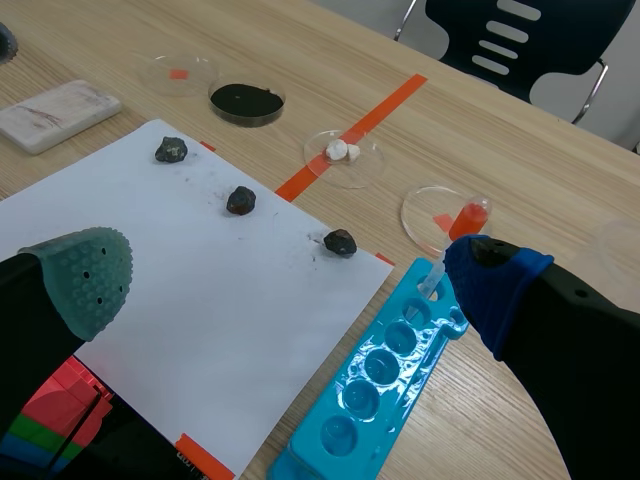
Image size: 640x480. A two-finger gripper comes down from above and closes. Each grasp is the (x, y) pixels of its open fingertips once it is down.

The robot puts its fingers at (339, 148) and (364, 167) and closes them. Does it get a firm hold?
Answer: No

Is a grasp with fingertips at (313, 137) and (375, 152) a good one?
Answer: No

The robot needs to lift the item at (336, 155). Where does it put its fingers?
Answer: [[338, 134], [341, 176]]

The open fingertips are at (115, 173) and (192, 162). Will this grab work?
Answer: No

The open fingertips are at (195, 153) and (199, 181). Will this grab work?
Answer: No

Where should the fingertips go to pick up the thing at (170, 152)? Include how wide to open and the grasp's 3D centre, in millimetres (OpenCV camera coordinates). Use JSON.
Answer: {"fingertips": [[134, 159], [208, 150]], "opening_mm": 70, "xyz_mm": [-152, -82, 385]}

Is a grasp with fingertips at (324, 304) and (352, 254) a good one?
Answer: No

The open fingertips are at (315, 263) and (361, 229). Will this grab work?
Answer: Yes

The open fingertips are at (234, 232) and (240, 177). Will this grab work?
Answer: Yes

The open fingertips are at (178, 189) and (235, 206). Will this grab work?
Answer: No

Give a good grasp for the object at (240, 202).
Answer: [[238, 225], [243, 184]]

